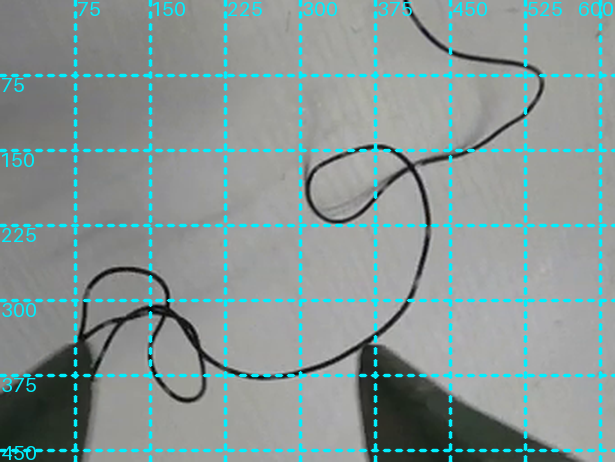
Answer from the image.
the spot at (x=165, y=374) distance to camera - 246 mm
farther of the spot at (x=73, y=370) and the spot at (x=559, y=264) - the spot at (x=559, y=264)
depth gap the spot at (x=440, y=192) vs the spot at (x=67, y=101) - 42 mm
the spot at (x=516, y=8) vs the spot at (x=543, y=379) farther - the spot at (x=543, y=379)
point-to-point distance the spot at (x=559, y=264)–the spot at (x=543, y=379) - 52 mm
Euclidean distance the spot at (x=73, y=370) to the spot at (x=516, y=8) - 172 mm
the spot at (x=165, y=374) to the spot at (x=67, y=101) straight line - 101 mm
